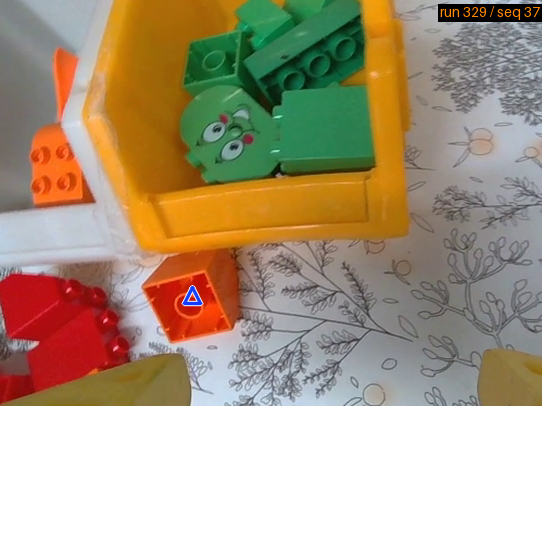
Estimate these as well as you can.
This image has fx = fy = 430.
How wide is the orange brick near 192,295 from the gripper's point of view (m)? Just about 0.039 m.
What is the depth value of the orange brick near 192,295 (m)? Approximately 0.185 m.
